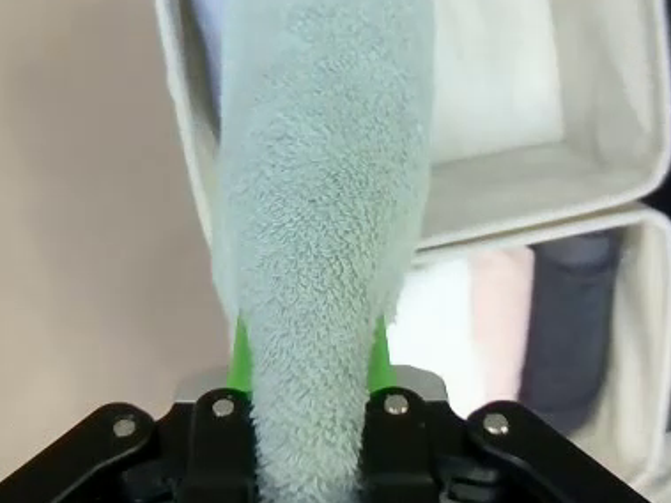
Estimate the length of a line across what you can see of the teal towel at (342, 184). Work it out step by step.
Actual size ≈ 4.7 cm
Edge pixels: (220, 180), (426, 188)
Size in the image = √((426 - 220)² + (188 - 180)²) = 206 px
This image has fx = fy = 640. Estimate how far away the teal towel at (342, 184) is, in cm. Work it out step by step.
Distance from the camera = focal length × actual size / size in the image = 640 × 4.7 / 206 = 14.6 cm
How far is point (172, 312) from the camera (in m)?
0.492
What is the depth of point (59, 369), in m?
0.497
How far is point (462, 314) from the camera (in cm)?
36.1
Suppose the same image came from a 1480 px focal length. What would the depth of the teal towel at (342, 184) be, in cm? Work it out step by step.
Distance from the camera = focal length × actual size / size in the image = 1480 × 4.7 / 206 = 33.8 cm
